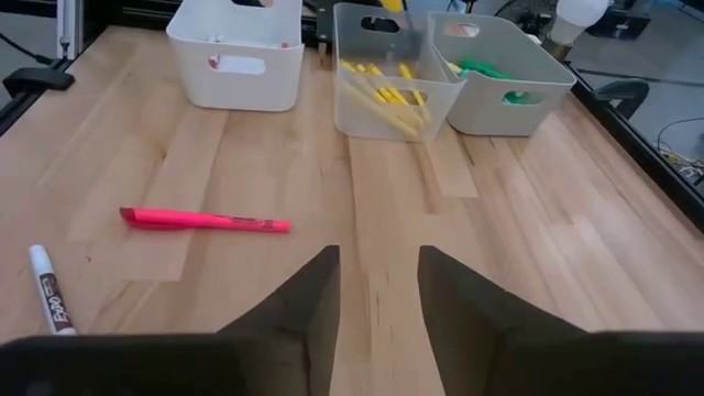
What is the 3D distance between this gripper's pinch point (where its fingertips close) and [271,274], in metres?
0.186

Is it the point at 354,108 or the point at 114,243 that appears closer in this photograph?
the point at 114,243

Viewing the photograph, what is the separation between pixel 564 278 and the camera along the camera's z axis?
317 mm

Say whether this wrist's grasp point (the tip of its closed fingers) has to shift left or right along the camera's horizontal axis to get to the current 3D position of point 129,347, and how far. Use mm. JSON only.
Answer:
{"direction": "left", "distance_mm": 32}

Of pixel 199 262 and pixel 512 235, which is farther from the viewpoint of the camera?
pixel 512 235

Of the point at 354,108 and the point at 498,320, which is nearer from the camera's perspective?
the point at 498,320

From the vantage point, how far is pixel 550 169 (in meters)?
0.426

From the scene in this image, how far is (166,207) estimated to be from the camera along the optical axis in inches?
11.99

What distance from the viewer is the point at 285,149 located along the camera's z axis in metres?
0.379

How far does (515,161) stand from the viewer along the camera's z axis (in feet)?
1.401

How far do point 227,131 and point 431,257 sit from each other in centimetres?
33.9

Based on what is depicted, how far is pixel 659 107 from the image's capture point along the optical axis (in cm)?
252.9

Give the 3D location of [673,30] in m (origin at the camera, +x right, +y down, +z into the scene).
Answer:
(3.518, -1.845, 3.849)

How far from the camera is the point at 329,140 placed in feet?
1.312

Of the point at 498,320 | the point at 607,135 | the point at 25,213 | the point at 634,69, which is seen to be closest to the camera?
the point at 498,320

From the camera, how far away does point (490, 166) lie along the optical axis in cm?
41.1

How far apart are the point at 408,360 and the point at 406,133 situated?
0.821 feet

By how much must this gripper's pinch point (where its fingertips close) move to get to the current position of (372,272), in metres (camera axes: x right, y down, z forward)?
(0.009, 0.040, 0.182)

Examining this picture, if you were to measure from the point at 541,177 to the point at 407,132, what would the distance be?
165mm

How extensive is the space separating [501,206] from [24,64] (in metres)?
0.560

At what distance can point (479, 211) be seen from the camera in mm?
358

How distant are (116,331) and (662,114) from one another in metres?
3.289

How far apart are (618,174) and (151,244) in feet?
1.709

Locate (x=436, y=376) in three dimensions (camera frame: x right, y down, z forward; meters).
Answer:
(0.059, 0.120, 0.242)

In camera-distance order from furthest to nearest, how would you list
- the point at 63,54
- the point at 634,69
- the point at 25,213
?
1. the point at 634,69
2. the point at 63,54
3. the point at 25,213

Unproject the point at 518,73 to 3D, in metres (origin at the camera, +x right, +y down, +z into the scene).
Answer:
(0.242, -0.182, 0.506)

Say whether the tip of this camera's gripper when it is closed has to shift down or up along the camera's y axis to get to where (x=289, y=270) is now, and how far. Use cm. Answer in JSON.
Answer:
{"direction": "down", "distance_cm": 3.6}
